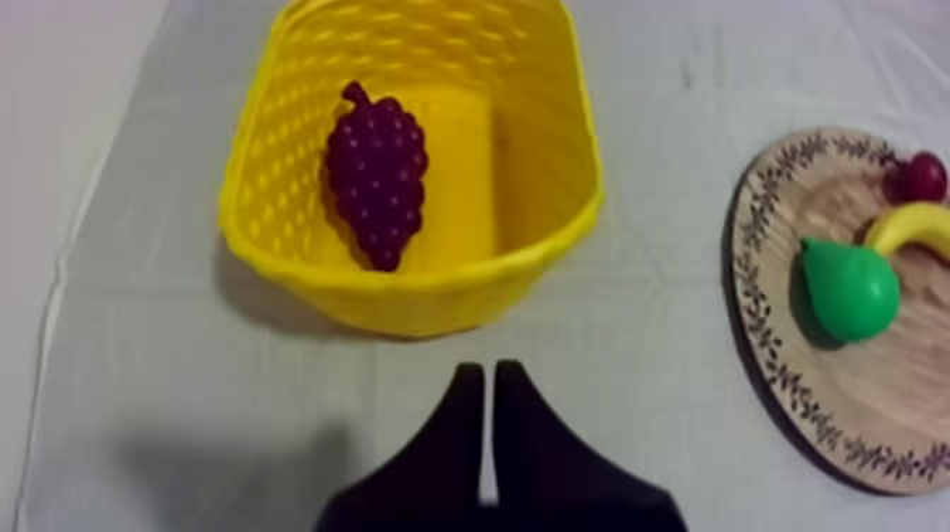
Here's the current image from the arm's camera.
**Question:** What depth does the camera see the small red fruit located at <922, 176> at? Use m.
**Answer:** ~0.350 m

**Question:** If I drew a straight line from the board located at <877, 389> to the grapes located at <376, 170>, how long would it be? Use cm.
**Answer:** ~39.2 cm

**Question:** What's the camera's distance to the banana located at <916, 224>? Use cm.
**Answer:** ~33.9 cm

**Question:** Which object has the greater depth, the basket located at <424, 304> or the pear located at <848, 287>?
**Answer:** the pear

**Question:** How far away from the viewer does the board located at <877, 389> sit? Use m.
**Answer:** ~0.319 m

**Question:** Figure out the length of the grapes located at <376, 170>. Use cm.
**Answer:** ~10.8 cm

